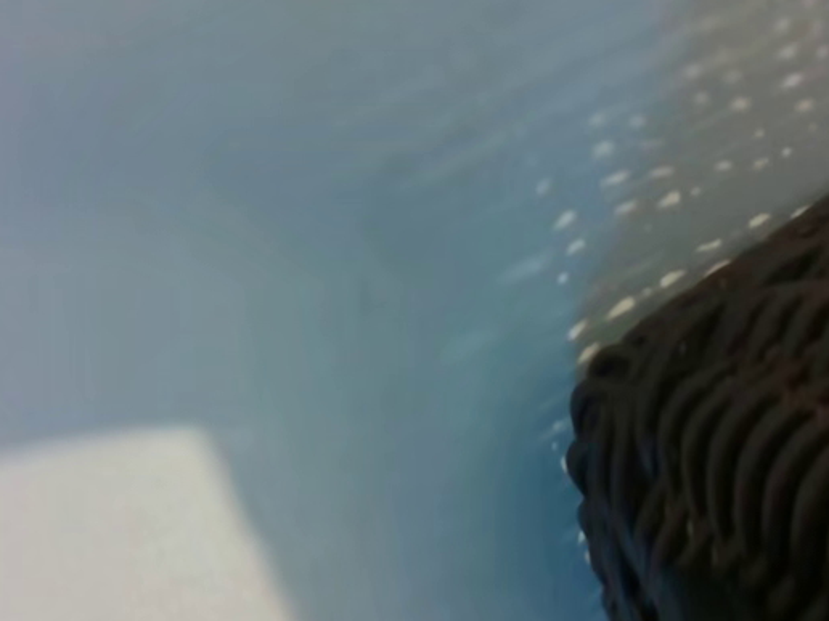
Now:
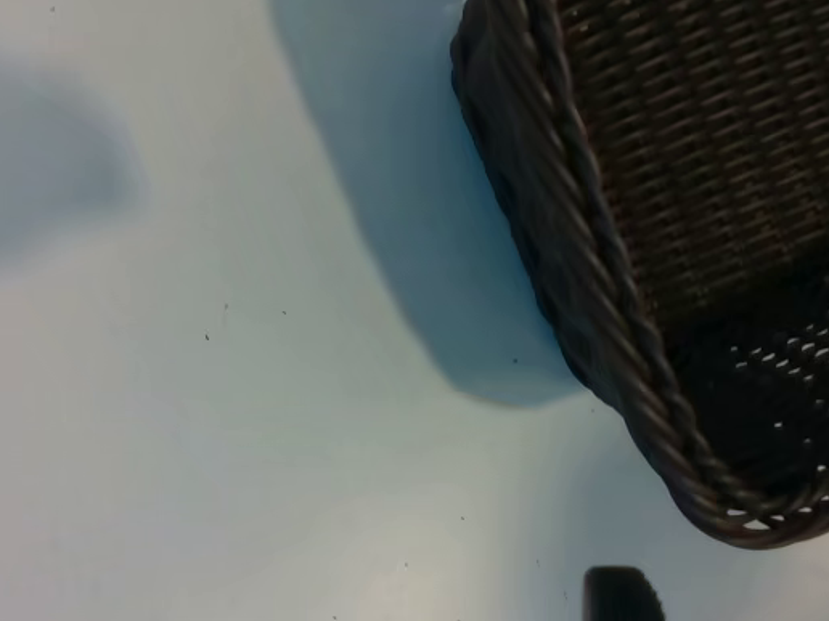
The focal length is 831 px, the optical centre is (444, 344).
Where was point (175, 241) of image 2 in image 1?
out of view
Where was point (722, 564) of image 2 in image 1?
out of view
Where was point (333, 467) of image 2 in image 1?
out of view
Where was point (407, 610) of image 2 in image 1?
out of view
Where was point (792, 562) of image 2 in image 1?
out of view
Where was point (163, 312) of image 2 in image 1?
out of view
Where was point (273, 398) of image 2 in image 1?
out of view
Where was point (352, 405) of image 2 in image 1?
out of view
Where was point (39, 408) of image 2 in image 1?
out of view
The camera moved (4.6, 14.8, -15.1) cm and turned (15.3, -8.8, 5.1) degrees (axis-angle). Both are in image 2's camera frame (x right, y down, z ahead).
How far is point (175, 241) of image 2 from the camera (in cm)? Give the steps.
In image 1: out of view, so can't triangulate
Depth ≈ 23.0 cm
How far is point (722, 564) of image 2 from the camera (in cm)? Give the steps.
In image 1: out of view, so can't triangulate
Depth ≈ 31.4 cm
